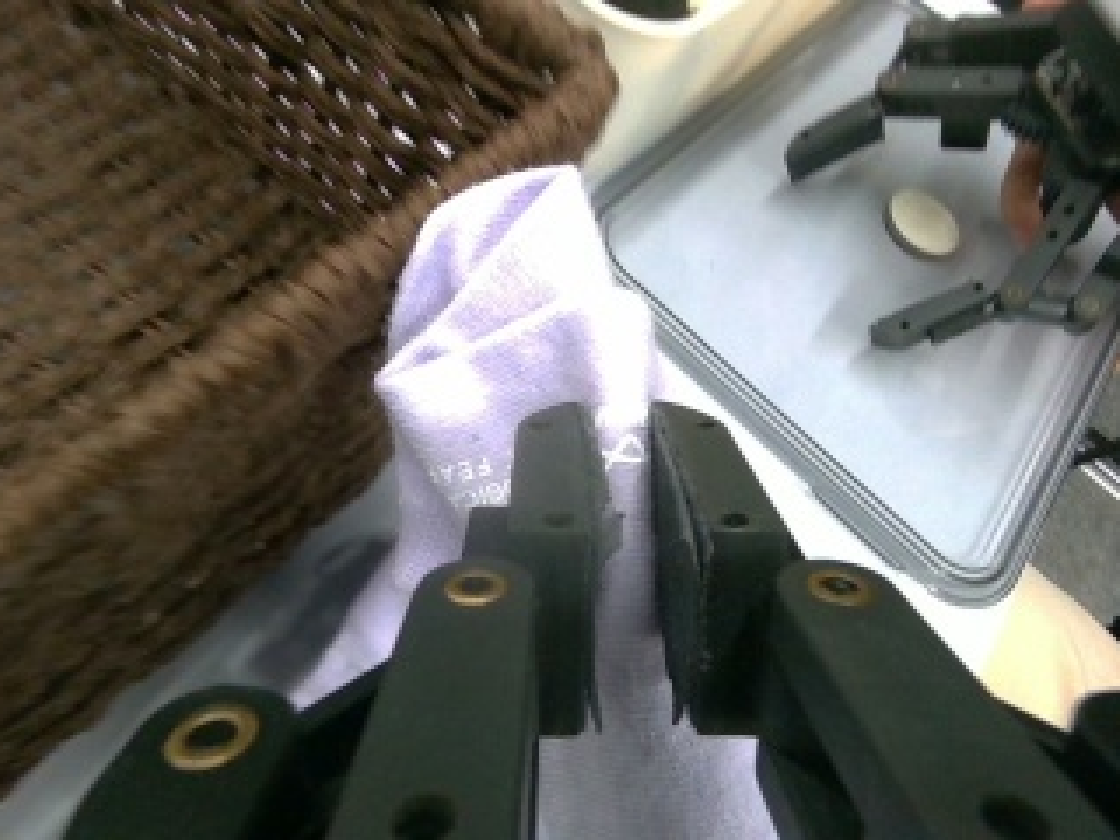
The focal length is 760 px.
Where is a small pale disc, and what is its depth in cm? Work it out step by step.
Location: (922, 222)
Edge pixels: (893, 195), (950, 252)
Size in the image = √((950 − 893)² + (252 − 195)²) = 81 px
True size ≈ 3.5 cm
Distance from the camera = focal length × true size / size in the image = 760 × 3.5 / 81 = 32.8 cm
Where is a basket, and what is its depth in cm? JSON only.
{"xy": [64, 264], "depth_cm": 21.4}
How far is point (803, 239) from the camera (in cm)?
30.9
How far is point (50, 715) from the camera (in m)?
0.15
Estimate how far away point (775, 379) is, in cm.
27.3
